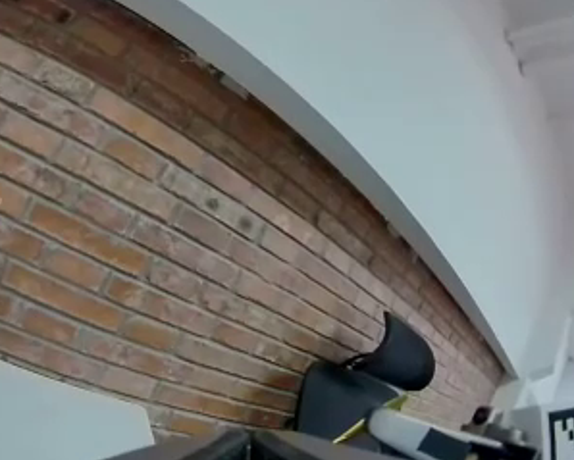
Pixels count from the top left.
**Question:** Looking at this photo, would you say point column 70, row 449 is nearer to the camera than point column 230, row 330?
**Answer:** Yes

**Question:** distance camera point column 241, row 181
**Answer:** 62.7 cm

**Question:** Checking: how far is point column 241, row 181 from point column 218, row 162?
**Answer:** 6.5 cm

**Question:** Is point column 322, row 106 in excess of 34 cm from the lens?
**Answer:** Yes

**Question:** Please report the distance between the lens and point column 222, row 89.
**Answer:** 59.7 cm

**Question:** What distance separates point column 338, row 418 from the camera?
**Answer:** 64.8 cm

**Question:** Tell me how far into the scene point column 218, row 162 sits, measured from the camera.
**Answer:** 59.7 cm

